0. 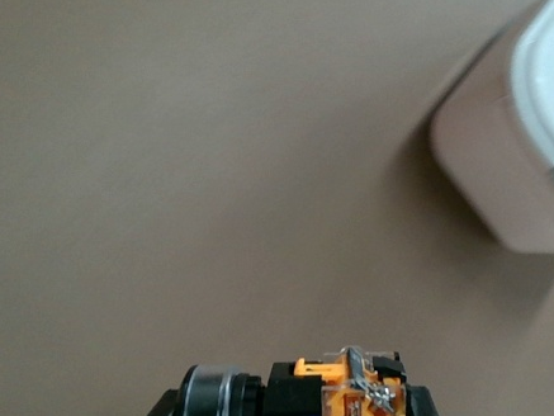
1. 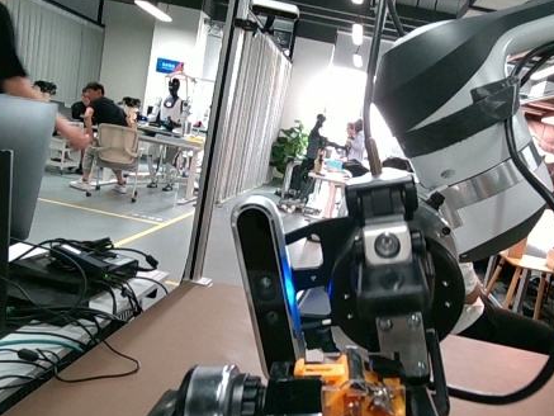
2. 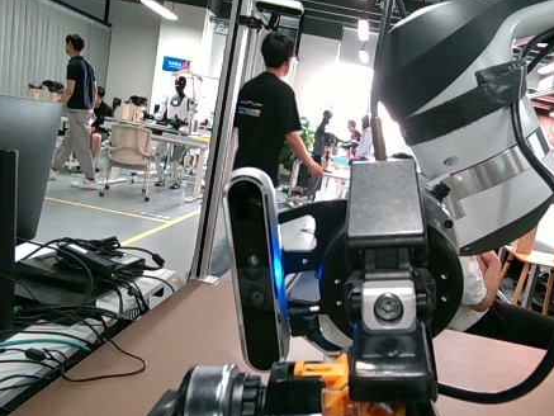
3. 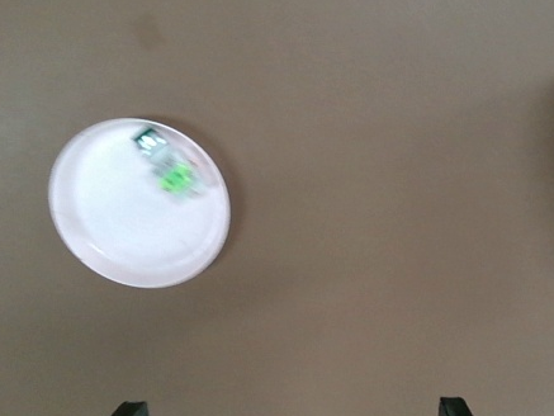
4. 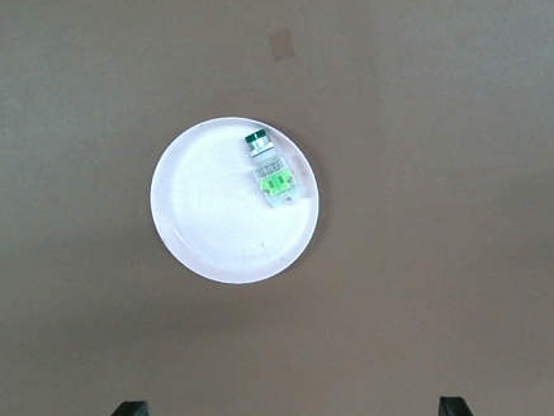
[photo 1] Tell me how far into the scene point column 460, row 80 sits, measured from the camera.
32.8 cm

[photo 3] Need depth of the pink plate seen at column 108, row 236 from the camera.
56.3 cm

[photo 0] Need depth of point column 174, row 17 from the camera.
41.6 cm

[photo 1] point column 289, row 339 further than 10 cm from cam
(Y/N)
Y

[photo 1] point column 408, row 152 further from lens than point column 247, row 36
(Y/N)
N

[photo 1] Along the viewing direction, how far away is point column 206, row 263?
150.3 cm

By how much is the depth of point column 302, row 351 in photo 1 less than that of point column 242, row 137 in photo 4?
33.5 cm

